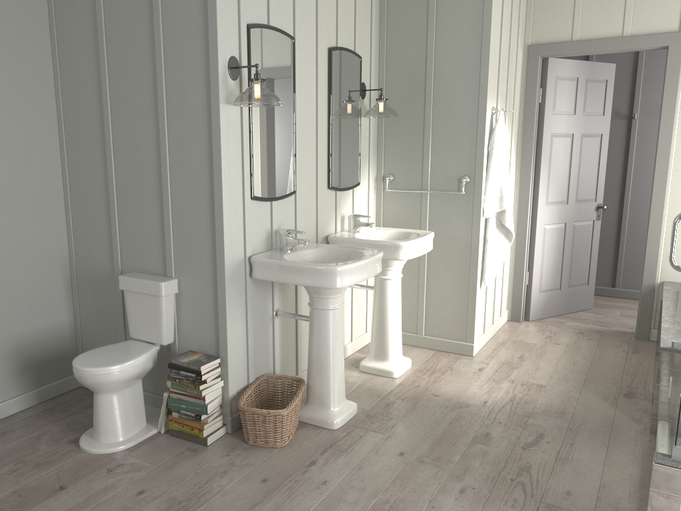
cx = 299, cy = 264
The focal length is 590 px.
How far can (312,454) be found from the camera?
2.82 metres

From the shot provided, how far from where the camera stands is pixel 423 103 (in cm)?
399

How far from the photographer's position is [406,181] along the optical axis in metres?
4.15

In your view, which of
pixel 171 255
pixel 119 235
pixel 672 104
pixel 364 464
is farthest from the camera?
pixel 672 104

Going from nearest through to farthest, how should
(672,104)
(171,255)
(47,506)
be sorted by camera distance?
(47,506) < (171,255) < (672,104)

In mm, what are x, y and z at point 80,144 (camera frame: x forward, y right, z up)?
(3262, -1212, 666)

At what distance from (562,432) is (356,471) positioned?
114cm

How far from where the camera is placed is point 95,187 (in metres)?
3.26

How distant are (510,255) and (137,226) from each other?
10.2 feet

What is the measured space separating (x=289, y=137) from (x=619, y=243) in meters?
3.92

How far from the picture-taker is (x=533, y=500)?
8.00ft

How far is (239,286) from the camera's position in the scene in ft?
9.77

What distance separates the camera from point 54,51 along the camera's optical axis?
10.6 ft

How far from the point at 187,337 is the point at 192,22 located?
1544 mm

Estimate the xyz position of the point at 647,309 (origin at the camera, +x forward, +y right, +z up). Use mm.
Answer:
(4378, 2592, -330)

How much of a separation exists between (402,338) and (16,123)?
2.89 meters

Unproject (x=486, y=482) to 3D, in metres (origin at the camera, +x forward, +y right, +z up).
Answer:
(2.57, 0.82, -0.95)

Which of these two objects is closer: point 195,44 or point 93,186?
point 195,44

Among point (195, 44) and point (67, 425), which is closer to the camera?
point (195, 44)

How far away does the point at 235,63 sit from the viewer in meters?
2.77

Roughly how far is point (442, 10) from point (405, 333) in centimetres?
222

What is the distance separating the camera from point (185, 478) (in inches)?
103

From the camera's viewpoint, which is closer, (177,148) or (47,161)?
(177,148)
